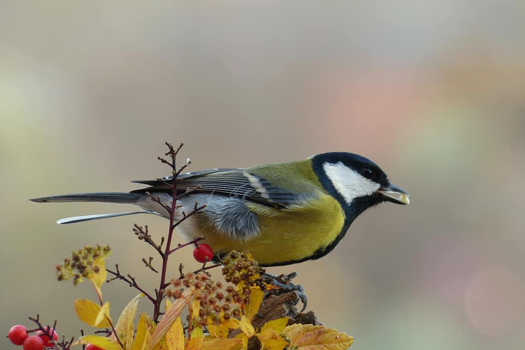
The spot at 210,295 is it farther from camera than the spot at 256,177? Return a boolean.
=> False
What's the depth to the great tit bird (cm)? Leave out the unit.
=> 31.5
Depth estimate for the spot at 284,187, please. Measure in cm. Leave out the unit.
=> 32.5
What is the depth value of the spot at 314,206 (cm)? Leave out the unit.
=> 31.4
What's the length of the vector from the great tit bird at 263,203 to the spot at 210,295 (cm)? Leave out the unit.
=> 11.1
